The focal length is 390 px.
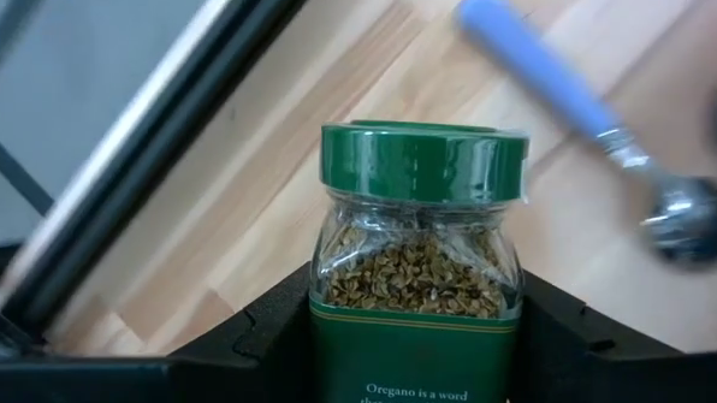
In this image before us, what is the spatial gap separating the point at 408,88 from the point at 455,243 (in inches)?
5.22

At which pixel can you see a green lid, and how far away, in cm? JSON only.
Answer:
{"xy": [422, 161], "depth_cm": 6.6}

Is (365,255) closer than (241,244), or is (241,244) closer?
(365,255)

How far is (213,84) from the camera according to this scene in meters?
0.189

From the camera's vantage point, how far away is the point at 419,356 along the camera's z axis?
2.76 inches

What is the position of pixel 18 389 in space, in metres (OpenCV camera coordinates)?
(-0.032, 0.017, 0.036)

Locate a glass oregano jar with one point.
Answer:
(414, 276)

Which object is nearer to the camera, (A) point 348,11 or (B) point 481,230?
(B) point 481,230

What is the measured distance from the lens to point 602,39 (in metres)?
0.172

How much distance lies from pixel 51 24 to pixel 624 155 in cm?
132.8

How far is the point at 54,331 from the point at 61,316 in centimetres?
1.1

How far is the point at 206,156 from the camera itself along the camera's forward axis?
0.680 ft

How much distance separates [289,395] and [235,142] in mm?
157

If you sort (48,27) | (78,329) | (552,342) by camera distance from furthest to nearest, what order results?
(48,27) → (78,329) → (552,342)

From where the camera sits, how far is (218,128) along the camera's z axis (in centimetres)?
20.5

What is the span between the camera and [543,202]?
0.180m

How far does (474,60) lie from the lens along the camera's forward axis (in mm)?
181

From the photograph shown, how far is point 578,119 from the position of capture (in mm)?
165

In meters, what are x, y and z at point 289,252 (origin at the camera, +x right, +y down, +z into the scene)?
(-0.036, 0.026, 0.204)
